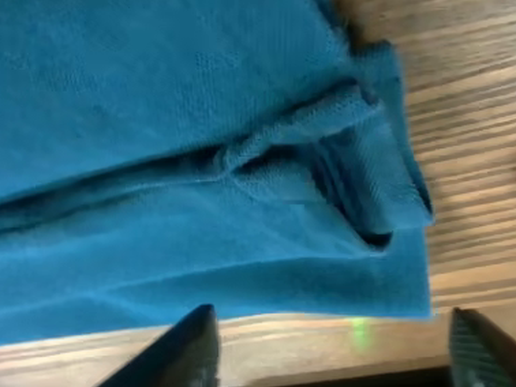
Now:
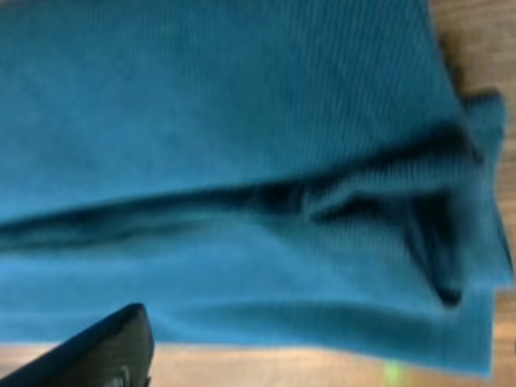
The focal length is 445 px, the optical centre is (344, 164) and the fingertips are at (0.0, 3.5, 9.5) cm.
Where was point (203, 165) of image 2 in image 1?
[130, 135]
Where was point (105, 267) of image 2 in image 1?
[56, 251]
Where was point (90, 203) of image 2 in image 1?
[32, 186]
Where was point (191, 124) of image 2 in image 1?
[111, 95]
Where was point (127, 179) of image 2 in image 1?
[61, 157]
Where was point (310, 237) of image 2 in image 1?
[241, 195]
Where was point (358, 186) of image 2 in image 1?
[270, 137]
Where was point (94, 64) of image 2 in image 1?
[9, 44]
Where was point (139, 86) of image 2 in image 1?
[56, 60]
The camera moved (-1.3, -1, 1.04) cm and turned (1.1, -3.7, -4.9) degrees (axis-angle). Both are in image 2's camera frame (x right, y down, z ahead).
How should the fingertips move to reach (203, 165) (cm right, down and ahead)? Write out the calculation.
In image 1: (130, 135)
Lens distortion: small
With the camera's turn undone = (130, 135) rotated by (-1.1, 3.7, 4.9) degrees = (167, 128)
Shift in y = 128 - 165 = -37 px
Pixels from centre = 128 - 164 = -36 px
Depth = (focal length * move down - pixels from centre * move ahead) / shift = (445 * (-1) - (-36) * 1.04) / (-37) = (-445 - (-37.44)) / (-37) = -407.56 / (-37) = 11.0 cm
Right of the camera = (x - centre x) * depth / focal length = (203 - 344) * 11.0 / 445 = -3.5 cm
Down from the camera = (y - centre y) * depth / focal length = (165 - 164) * 11.0 / 445 = 0.0 cm
From the fingertips = (right, down, depth) - fingertips = (-3.5, 0.0, 11.0) - (0.0, 3.5, 9.5) = (-3.5, -3.5, 1.5) cm
Between the fingers? no
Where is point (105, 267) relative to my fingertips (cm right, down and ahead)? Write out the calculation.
In image 1: (56, 251)
Lens distortion: small
With the camera's turn undone = (56, 251) rotated by (-1.1, 3.7, 4.9) degrees = (88, 233)
Shift in y = 233 - 267 = -34 px
Pixels from centre = 233 - 164 = 69 px
Depth = (focal length * move down - pixels from centre * move ahead) / shift = (445 * (-1) - 69 * 1.04) / (-34) = (-445 - 71.76) / (-34) = -516.76 / (-34) = 15.2 cm
Right of the camera = (x - centre x) * depth / focal length = (105 - 344) * 15.2 / 445 = -8.2 cm
Down from the camera = (y - centre y) * depth / focal length = (267 - 164) * 15.2 / 445 = 3.5 cm
From the fingertips = (right, down, depth) - fingertips = (-8.2, 3.5, 15.2) - (0.0, 3.5, 9.5) = (-8.2, 0.0, 5.7) cm
Between the fingers? no
